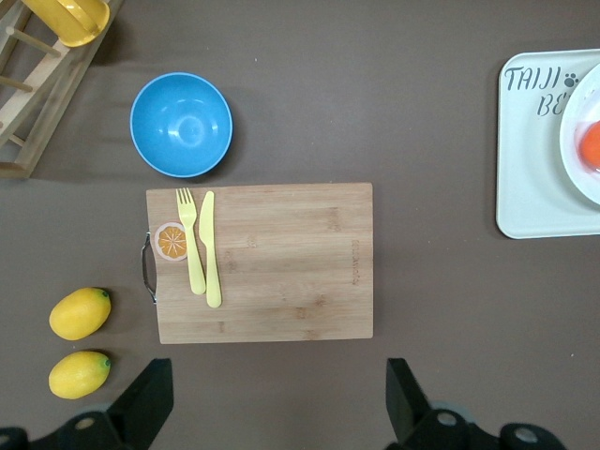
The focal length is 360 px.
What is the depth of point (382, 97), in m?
0.525
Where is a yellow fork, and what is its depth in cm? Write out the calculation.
Location: (193, 247)
Edges: (183, 189), (201, 293)
Size in pixels = sqrt((201 - 183)**2 + (293 - 189)**2) = 106 px
Real size ~ 15.7 cm
Depth = focal length * real size / size in pixels = 360 * 15.7 / 106 = 53.3 cm
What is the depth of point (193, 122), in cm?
51.5
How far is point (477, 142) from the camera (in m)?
0.534
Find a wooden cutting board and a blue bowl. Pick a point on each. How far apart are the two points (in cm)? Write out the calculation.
Wooden cutting board: at (281, 267), depth ~ 54.4 cm
Blue bowl: at (182, 124), depth ~ 51.5 cm
Gap across the image ~ 25.0 cm
Depth gap = 54.4 - 51.5 = 2.9 cm
Straight-line distance = sqrt(gap across the image**2 + depth gap**2) = sqrt(25.0**2 + 2.9**2) = 25.2 cm
